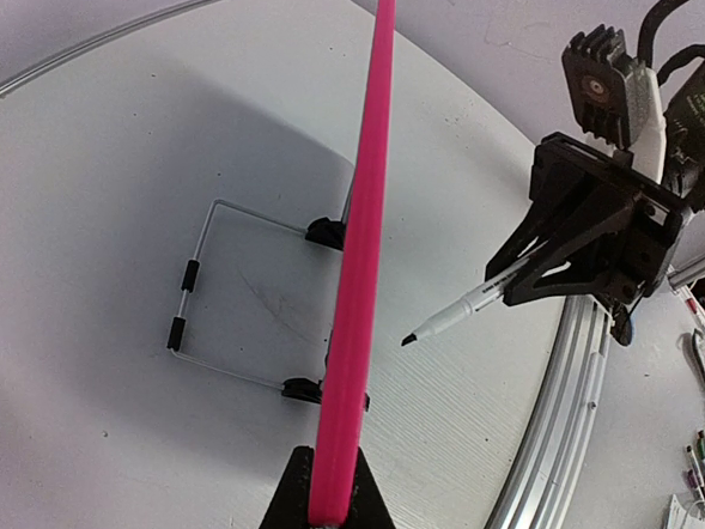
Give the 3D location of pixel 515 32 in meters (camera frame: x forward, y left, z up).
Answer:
(0.615, -0.300, 0.414)

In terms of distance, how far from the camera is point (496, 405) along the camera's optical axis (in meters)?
0.408

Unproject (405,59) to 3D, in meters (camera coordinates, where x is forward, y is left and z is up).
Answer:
(0.652, -0.096, 0.359)

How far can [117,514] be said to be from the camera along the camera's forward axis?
0.229 meters

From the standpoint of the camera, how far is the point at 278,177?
1.389 ft

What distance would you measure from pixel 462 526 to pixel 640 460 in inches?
13.90

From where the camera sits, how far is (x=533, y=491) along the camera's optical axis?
36.6cm

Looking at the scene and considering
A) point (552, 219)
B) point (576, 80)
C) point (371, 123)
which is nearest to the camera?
point (371, 123)

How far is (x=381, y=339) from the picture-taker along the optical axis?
38.7 cm

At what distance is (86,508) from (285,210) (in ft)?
1.080

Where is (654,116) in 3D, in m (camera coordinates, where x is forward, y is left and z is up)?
(0.154, -0.150, 0.071)

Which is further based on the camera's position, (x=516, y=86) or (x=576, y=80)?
(x=516, y=86)

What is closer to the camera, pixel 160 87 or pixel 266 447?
pixel 266 447

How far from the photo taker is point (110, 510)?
227 mm

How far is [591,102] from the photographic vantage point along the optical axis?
0.157m

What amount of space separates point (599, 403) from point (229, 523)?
0.478 m

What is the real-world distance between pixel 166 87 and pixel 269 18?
9.83 inches

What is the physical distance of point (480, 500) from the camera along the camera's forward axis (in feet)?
1.147

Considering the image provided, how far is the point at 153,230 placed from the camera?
13.41 inches

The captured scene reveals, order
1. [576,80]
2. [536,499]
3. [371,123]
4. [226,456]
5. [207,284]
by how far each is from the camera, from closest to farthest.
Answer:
1. [371,123]
2. [576,80]
3. [226,456]
4. [207,284]
5. [536,499]

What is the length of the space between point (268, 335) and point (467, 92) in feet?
1.910

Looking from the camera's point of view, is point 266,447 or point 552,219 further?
point 266,447

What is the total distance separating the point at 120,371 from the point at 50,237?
14.0cm
